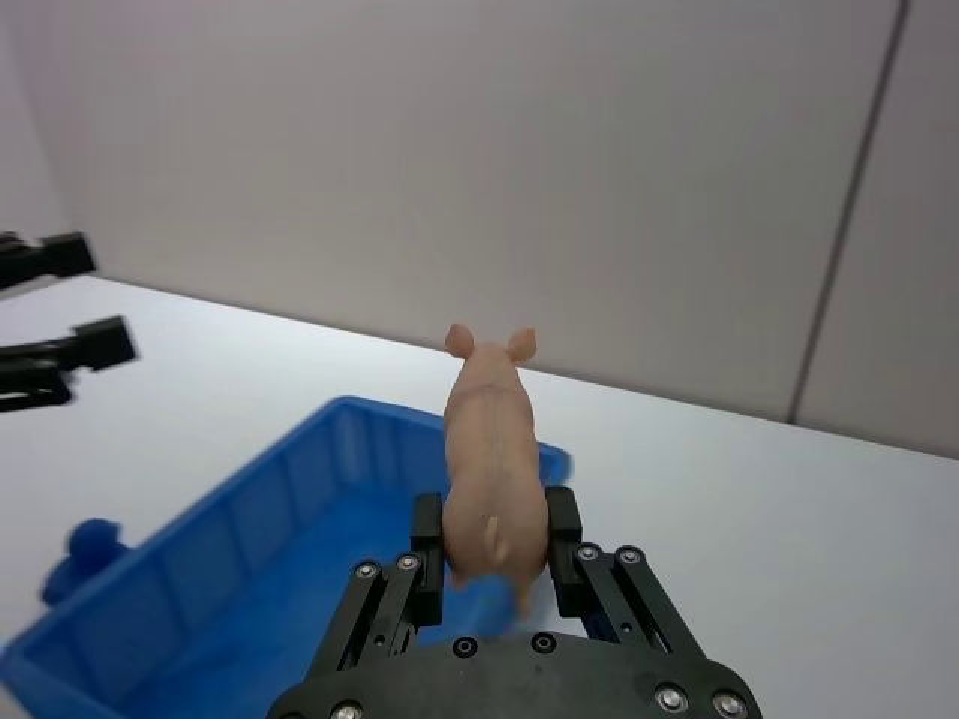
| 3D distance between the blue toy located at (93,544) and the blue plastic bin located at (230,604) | 9.1 cm |
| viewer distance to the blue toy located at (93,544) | 35.3 cm |
